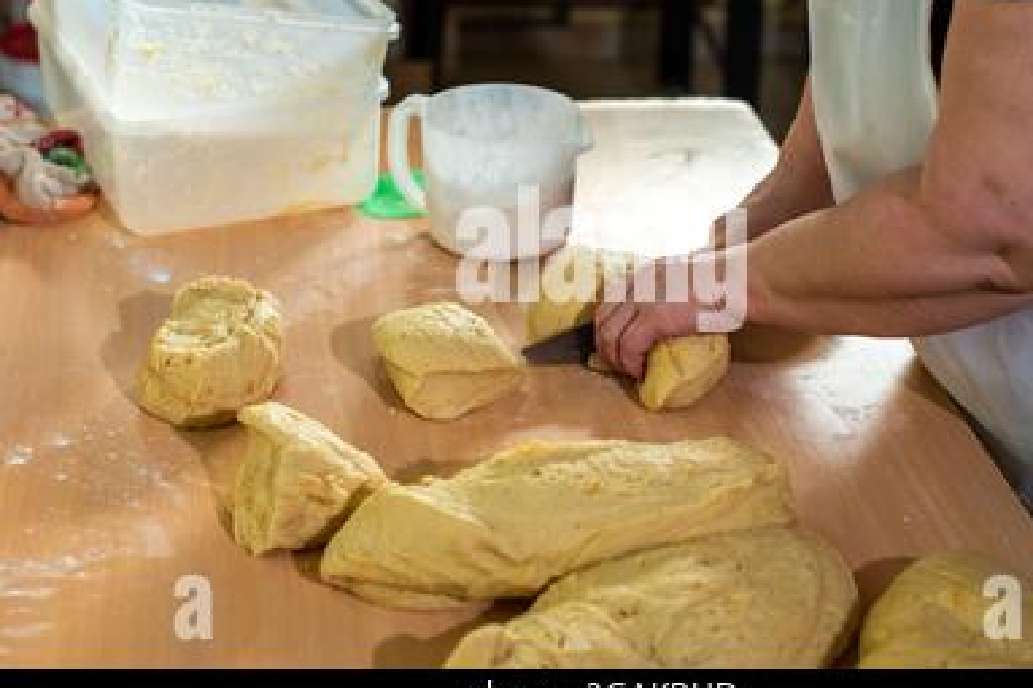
**Question:** Please tell me the depth of the lump of dough at pixel (548, 519) as seen from the camera.
**Answer:** Depth: 1.59 m.

**Question:** which is nearer, the clear plastic tub at pixel (206, 60) or pixel (945, 268)
**Answer:** Pixel (945, 268), I think.

**Question:** How far is the jug handle from where the picture was taken?
**Answer:** It's about 2.07 m away.

**Question:** Guess how far the white measuring jug is from the lens.
**Answer:** Depth: 1.96 m.

**Question:** Camera-to-pixel (904, 257) range?
**Answer:** The depth is 1.63 m.

